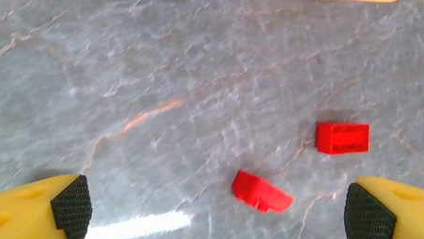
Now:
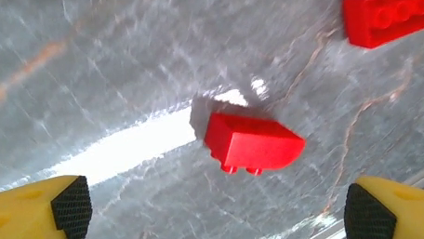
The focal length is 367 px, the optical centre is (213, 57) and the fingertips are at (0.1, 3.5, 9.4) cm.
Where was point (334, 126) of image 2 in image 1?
[300, 204]
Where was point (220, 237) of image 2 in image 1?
out of view
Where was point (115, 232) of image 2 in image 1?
[164, 237]
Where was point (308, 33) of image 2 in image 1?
[297, 137]
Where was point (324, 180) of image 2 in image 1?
out of view
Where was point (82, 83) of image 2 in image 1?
[182, 127]
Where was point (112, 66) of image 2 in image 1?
[200, 122]
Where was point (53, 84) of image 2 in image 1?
[169, 122]
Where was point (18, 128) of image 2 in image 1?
[142, 143]
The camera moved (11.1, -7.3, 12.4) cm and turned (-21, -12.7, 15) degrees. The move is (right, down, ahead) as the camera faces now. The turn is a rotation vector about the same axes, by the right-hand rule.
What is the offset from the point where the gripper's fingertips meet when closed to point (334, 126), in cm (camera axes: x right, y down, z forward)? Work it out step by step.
In image 1: (300, 204)
Lens distortion: small
Corrected for the turn = (300, 204) rotated by (21, 12.7, -15) degrees = (403, 31)
Disparity in y = 31 - 126 = -95 px
Pixels from centre = 31 - 57 = -26 px
Depth = (focal length * move down - pixels from centre * move ahead) / disparity = (367 * (-7.3) - (-26) * 12.4) / (-95) = (-2679.1 - (-322.4)) / (-95) = -2356.7 / (-95) = 24.8 cm
Right of the camera = (x - centre x) * depth / focal length = (334 - 213) * 24.8 / 367 = 8.2 cm
Down from the camera = (y - centre y) * depth / focal length = (126 - 57) * 24.8 / 367 = 4.7 cm
From the fingertips = (right, down, depth) - fingertips = (8.2, 4.7, 24.8) - (0.1, 3.5, 9.4) = (8.1, 1.2, 15.4) cm
Is that point where the fingertips would close? no
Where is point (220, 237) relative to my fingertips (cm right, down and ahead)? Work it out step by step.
In image 1: out of view, so can't triangulate
Depth by eye: about 23.6 cm
Right of the camera = (x - centre x) * depth / focal length = (220 - 213) * 23.6 / 367 = 0.5 cm
Down from the camera = (y - centre y) * depth / focal length = (237 - 57) * 23.6 / 367 = 11.6 cm
From the fingertips = (right, down, depth) - fingertips = (0.5, 11.6, 23.6) - (0.1, 3.5, 9.4) = (0.4, 8.1, 14.2) cm
Is that point where the fingertips would close? no
